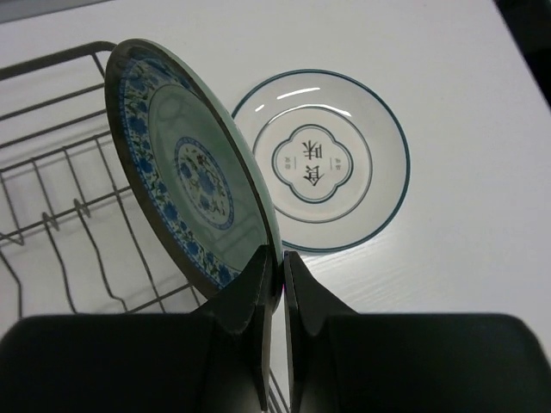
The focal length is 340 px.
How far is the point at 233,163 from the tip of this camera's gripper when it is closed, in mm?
47

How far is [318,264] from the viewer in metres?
0.35

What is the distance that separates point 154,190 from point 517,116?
0.45m

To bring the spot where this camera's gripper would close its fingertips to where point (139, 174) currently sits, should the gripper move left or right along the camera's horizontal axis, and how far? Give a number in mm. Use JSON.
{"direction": "left", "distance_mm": 86}

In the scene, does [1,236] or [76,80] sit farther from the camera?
[76,80]

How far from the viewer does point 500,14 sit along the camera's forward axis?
18.14 inches

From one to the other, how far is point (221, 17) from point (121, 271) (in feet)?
1.02

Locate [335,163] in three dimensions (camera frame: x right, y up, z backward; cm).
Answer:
(5.9, 5.2, -37.7)

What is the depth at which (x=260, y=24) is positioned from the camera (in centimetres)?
40.5

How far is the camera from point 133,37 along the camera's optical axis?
381 millimetres

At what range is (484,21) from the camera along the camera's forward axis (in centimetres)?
44.9

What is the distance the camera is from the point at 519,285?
375mm

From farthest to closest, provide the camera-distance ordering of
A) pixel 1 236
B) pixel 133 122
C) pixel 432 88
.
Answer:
pixel 432 88 > pixel 1 236 > pixel 133 122

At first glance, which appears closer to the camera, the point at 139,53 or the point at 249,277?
the point at 249,277

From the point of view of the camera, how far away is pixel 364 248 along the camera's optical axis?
36.1 cm

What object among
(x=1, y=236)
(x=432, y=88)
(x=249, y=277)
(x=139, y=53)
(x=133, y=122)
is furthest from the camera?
(x=432, y=88)

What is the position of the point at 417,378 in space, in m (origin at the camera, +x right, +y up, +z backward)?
(0.012, -0.015, -0.030)

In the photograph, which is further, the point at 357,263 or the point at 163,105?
the point at 357,263

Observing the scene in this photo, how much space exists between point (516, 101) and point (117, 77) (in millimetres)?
468

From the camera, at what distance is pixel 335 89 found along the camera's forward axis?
0.40 meters

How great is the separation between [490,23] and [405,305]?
0.39 meters

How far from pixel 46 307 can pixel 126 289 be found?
0.241 ft

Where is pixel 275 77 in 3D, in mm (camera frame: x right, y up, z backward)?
(-8, 150, -378)

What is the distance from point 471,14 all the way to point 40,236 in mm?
582

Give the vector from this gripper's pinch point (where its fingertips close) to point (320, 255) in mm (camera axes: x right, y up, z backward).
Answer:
(43, -25, -205)

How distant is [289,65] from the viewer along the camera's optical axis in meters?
0.40

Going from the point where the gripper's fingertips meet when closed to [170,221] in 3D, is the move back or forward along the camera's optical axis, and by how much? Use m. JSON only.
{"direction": "forward", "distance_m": 0.067}
